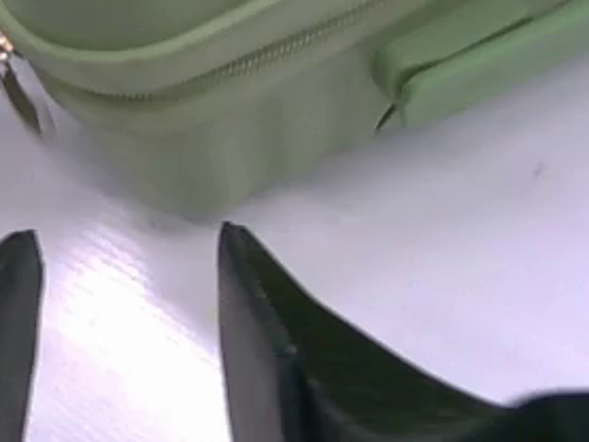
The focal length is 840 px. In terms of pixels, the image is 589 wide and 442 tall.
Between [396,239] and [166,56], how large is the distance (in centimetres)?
15.8

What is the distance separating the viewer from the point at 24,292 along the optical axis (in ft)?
0.370

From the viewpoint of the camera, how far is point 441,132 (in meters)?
0.340

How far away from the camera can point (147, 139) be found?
22.9cm

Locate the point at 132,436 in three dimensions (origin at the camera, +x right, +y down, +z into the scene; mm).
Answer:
(-58, 77, 302)

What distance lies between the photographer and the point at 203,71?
200 mm

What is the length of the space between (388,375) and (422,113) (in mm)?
166

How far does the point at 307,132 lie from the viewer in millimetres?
275

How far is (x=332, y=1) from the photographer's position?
0.200m

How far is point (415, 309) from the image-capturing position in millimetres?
316

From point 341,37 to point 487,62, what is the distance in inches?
1.82

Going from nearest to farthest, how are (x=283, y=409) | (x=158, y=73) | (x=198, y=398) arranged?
(x=283, y=409) → (x=158, y=73) → (x=198, y=398)

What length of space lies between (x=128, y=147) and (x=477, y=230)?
0.144 meters

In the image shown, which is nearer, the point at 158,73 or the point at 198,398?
the point at 158,73

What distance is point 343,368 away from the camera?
3.55 inches

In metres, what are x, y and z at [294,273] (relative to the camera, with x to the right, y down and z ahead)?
(-0.001, 0.019, 0.322)

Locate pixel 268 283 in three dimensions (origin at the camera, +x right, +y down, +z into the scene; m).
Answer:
(-0.004, 0.009, 0.119)

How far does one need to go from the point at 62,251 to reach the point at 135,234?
1.17 inches

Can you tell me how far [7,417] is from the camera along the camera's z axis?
4.01 inches

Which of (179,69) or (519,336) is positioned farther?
(519,336)

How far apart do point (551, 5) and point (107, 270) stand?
18.3cm

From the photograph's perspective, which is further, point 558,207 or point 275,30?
point 558,207

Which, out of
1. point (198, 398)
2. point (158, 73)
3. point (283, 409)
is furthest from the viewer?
point (198, 398)
